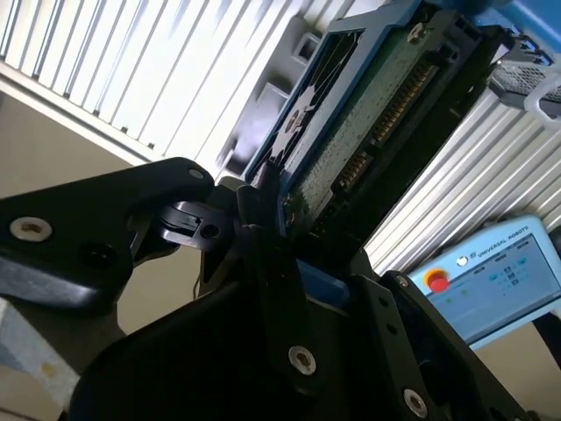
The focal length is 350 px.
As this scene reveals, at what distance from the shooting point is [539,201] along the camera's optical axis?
1.694 ft

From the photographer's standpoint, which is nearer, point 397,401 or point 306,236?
point 397,401

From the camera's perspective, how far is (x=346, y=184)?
10.9 centimetres

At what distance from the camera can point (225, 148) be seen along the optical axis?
47.4 cm

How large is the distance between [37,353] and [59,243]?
0.066 ft

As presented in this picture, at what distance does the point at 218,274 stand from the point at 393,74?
8.0 centimetres

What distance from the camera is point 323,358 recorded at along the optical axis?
0.230 feet

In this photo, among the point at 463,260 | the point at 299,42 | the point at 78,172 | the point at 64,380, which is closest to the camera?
the point at 64,380

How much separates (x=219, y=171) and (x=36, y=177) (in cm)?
130.0

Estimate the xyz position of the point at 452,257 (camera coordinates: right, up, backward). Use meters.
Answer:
(0.265, -0.074, -0.527)

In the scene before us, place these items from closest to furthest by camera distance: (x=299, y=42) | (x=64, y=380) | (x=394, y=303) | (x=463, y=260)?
(x=64, y=380), (x=394, y=303), (x=299, y=42), (x=463, y=260)

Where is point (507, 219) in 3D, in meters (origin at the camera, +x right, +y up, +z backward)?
(0.342, -0.016, -0.515)

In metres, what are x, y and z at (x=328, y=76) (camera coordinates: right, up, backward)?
(0.022, 0.059, -0.155)

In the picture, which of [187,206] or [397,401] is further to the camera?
[187,206]

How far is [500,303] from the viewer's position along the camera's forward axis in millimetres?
574

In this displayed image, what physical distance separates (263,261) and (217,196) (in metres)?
0.038

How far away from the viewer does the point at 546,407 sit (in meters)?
2.086

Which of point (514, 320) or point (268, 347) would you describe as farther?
point (514, 320)

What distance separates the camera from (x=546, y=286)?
1.834 feet

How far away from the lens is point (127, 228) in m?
0.087

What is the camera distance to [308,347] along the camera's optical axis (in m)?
0.071

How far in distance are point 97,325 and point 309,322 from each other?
0.142ft
